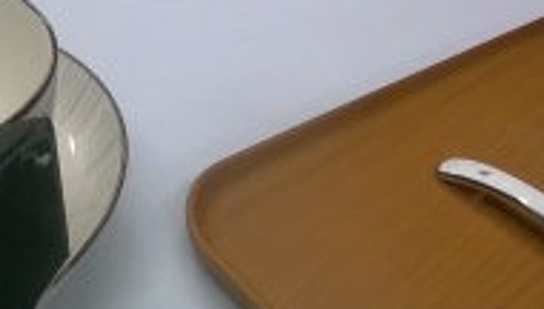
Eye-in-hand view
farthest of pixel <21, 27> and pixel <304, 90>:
pixel <304, 90>
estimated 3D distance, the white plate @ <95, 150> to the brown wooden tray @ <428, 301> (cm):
13.0
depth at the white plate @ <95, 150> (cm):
22.4
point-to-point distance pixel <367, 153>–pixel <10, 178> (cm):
22.0
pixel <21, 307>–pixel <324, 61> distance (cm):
28.3
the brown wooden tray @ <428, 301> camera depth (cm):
22.3
